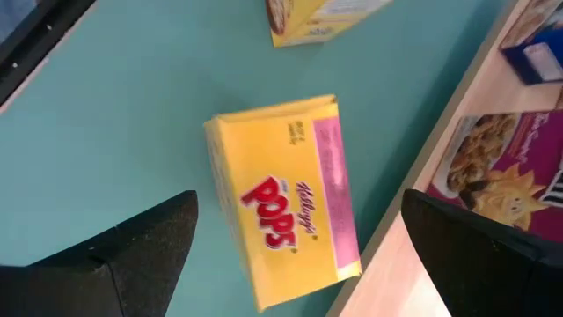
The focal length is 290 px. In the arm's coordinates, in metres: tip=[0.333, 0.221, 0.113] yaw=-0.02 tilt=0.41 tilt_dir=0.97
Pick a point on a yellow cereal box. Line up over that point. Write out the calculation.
Yellow cereal box: pixel (276, 149)
Where the gripper would land: (309, 208)
Gap right in the picture ≈ -0.016 m
Gap up in the picture ≈ 0.023 m
Picture right, in the arm's axes = (cos(yaw), sin(yaw)) = (cos(-0.02), sin(-0.02)) = (1.000, -0.020)
Picture up, in the arm's axes = (-sin(yaw), cos(yaw)) = (0.020, 1.000)
Move = gap right × picture right + gap up × picture up = -0.016 × (1.000, -0.020) + 0.023 × (0.020, 1.000) = (-0.016, 0.023) m
Goal = tip + move = (0.333, 0.221) + (-0.016, 0.023) = (0.317, 0.244) m
Length of the move = √((-0.016)² + 0.023²) = 0.028 m
Lined up to begin with (within 0.02 m)? 0.028 ≥ 0.02, so no
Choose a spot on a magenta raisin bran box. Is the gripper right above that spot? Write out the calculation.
Magenta raisin bran box: pixel (499, 176)
Where the gripper would land: (309, 208)
Gap right in the picture ≈ 0.127 m
Gap up in the picture ≈ 0.009 m
Picture right, in the arm's axes = (cos(yaw), sin(yaw)) = (cos(-0.02), sin(-0.02)) = (1.000, -0.020)
Picture up, in the arm's axes = (-sin(yaw), cos(yaw)) = (0.020, 1.000)
Move = gap right × picture right + gap up × picture up = 0.127 × (1.000, -0.020) + 0.009 × (0.020, 1.000) = (0.127, 0.006) m
Goal = tip + move = (0.333, 0.221) + (0.127, 0.006) = (0.460, 0.227) m
Length of the move = √(0.127² + 0.006²) = 0.127 m
Lined up (within 0.02 m)? 0.127 ≥ 0.02, so no
